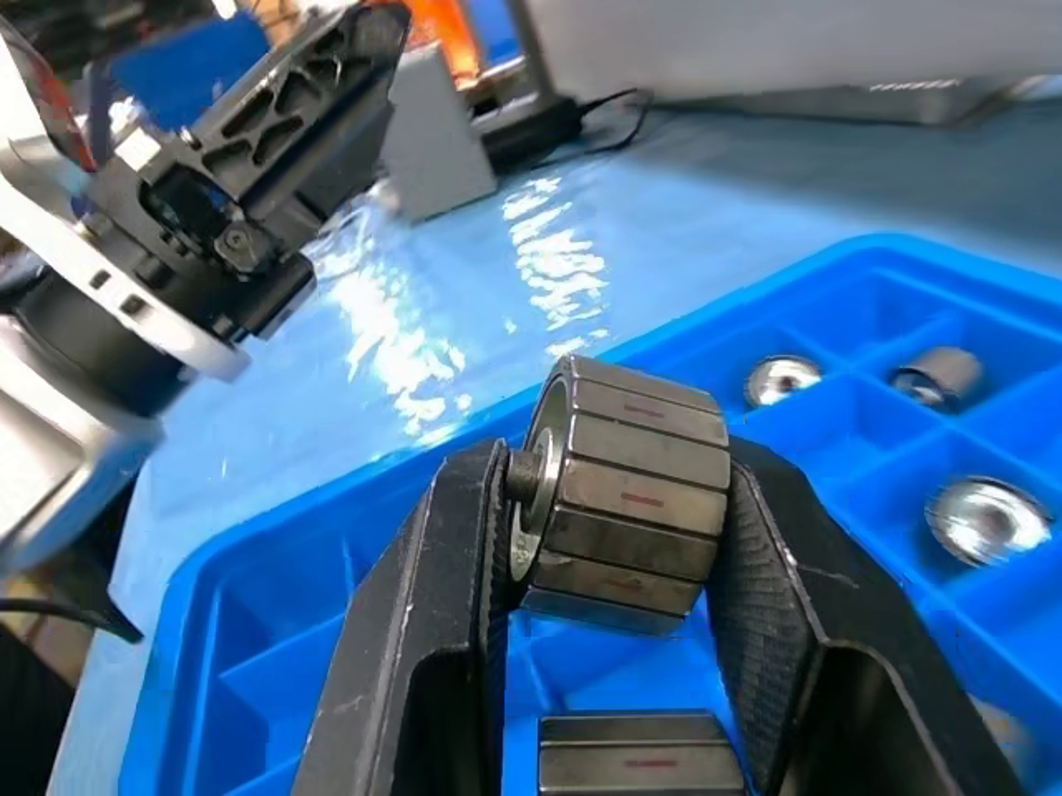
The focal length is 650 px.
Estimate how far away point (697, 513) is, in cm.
7.9
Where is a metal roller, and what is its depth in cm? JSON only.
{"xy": [618, 481], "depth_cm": 7.8}
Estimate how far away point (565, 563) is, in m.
0.079
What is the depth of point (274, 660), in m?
0.227
